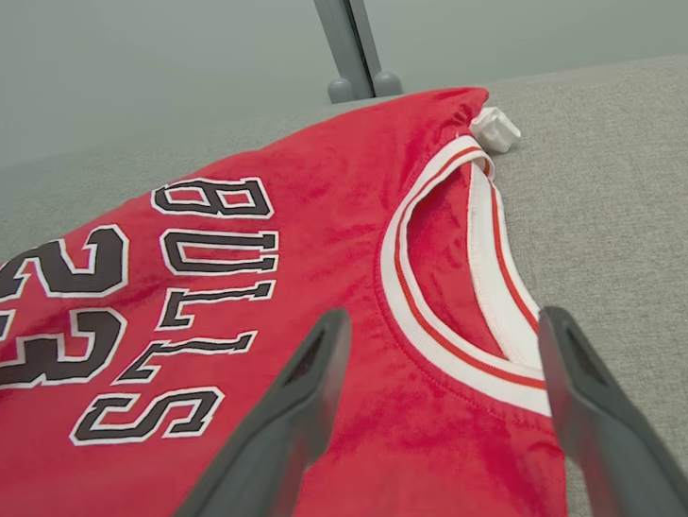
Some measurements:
| nearer the camera, pixel (355, 297) or pixel (172, 203) | pixel (355, 297) |
| nearer the camera, pixel (326, 179) or pixel (191, 402) | pixel (191, 402) |
| pixel (247, 239) depth from viewpoint | 0.274m |
| pixel (355, 297) → pixel (83, 263) length | 0.141m |
| pixel (83, 263) observed depth | 0.263m |
| 3D dist pixel (326, 179) to pixel (247, 239) | 0.055m |
